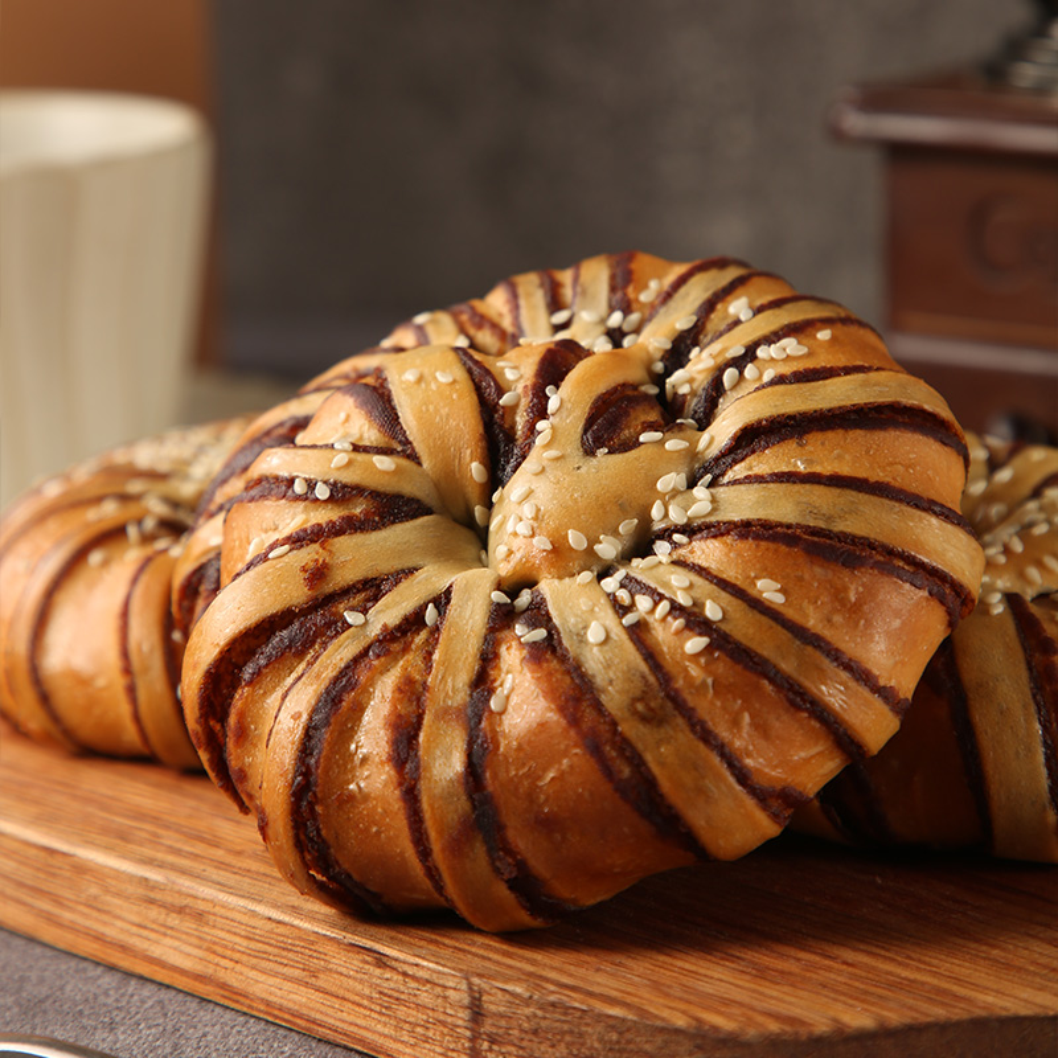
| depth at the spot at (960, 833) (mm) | 326 |
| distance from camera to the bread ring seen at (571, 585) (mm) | 305 |
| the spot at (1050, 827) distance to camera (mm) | 322 |
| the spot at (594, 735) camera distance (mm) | 293 |
